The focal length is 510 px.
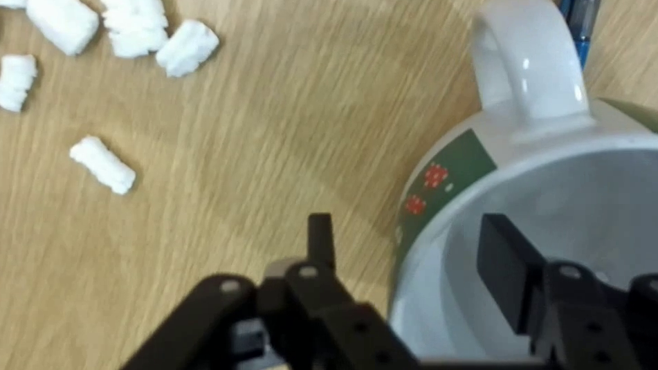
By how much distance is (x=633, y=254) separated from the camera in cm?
21.0

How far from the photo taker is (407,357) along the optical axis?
0.088 metres

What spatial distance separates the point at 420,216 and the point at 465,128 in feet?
0.136

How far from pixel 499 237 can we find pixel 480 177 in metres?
0.025

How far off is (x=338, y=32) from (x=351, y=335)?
0.143 metres

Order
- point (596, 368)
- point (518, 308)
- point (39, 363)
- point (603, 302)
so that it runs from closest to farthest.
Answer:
1. point (596, 368)
2. point (603, 302)
3. point (518, 308)
4. point (39, 363)

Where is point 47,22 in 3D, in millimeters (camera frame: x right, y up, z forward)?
(-117, 68, 208)

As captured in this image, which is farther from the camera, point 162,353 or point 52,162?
point 52,162

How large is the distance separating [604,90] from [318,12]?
116 millimetres

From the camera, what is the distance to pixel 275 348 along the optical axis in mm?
118

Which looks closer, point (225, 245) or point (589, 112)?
point (589, 112)

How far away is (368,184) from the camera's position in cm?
22.8

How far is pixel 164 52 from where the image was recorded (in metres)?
0.208

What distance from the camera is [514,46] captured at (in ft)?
0.450

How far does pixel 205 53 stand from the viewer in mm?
209

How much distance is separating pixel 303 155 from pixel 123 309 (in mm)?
137

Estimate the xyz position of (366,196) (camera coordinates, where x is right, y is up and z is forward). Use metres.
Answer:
(0.017, -0.005, 0.230)

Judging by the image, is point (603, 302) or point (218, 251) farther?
point (218, 251)

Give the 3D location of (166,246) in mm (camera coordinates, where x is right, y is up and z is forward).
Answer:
(-83, -31, 254)

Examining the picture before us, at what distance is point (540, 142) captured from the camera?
133 millimetres

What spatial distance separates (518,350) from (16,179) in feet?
0.828

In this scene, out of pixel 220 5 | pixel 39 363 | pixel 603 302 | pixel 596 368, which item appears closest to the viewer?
pixel 596 368

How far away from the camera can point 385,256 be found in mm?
240
